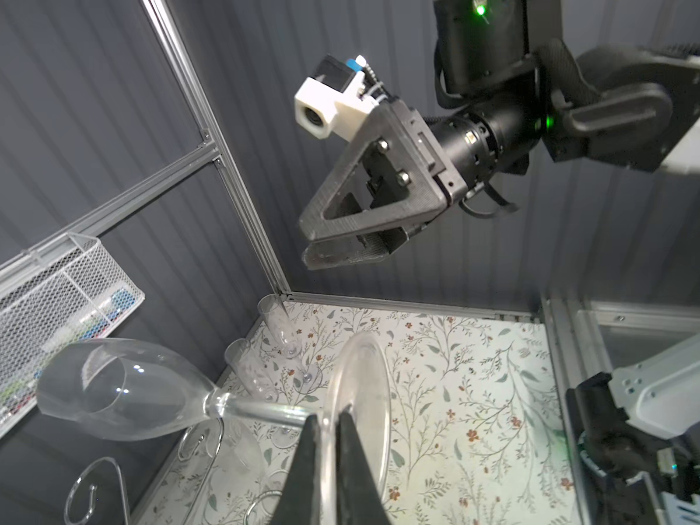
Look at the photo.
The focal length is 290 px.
The distance from the camera to the surface at <547, 183> comes out to 22.1 inches.
The z-distance from the camera to the surface at <557, 122> is 8.4 inches.
The surface at <82, 459> is at a depth of 18.8 inches.
The z-distance from the camera to the surface at <75, 462> is 18.5 inches.
Between the surface at <255, 36> and the surface at <43, 356>, the one that lies farther from the camera is the surface at <255, 36>.
As the crow flies, the surface at <82, 459> to the surface at <557, 122> is 30.9 inches.
